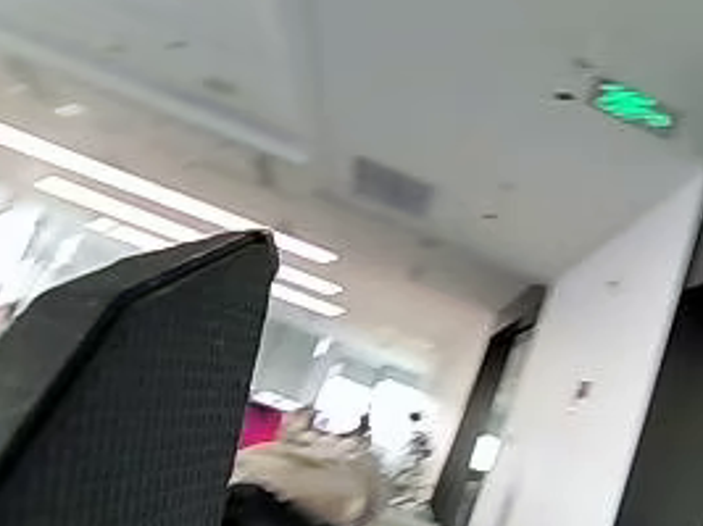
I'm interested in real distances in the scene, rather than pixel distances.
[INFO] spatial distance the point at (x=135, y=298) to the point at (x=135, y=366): 6 mm
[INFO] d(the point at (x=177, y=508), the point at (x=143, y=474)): 9 mm
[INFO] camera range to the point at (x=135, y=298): 79 mm
